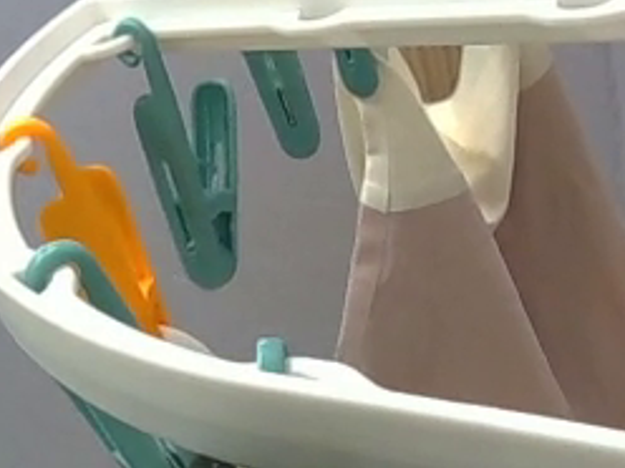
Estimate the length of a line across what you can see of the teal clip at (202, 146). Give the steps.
Actual size ~ 2.5 cm
Endpoints: (147, 158), (236, 139)
Apparent size = sqrt((236 - 147)**2 + (158 - 139)**2) = 91 px
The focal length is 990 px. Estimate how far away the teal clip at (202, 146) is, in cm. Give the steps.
Distance = focal length * actual size / apparent size = 990 * 2.5 / 91 = 27.2 cm
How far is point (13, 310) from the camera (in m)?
0.151
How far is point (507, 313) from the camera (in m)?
0.289
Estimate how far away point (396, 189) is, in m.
0.264
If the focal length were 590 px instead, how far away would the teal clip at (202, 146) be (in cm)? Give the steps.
Distance = focal length * actual size / apparent size = 590 * 2.5 / 91 = 16.2 cm
